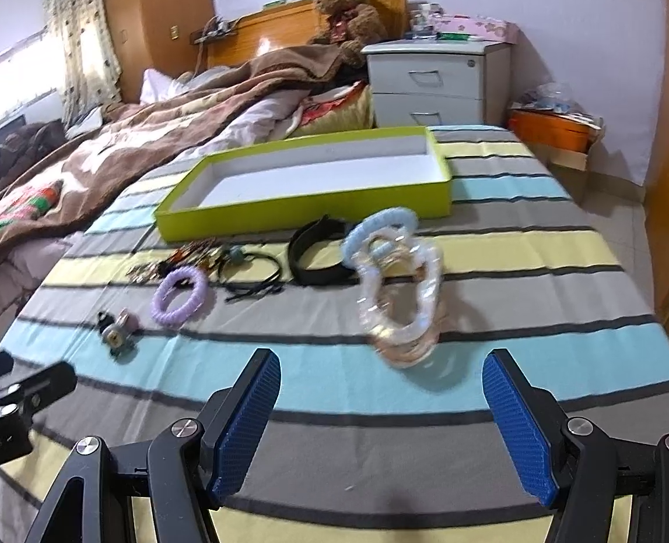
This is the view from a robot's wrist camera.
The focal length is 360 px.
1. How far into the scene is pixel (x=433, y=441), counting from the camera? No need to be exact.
Approx. 15 centimeters
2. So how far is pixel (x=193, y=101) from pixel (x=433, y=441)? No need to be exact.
Approx. 146 centimeters
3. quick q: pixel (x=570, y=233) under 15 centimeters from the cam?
Nope
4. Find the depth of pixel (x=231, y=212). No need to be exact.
Approx. 31 centimeters
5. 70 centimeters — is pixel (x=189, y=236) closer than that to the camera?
Yep
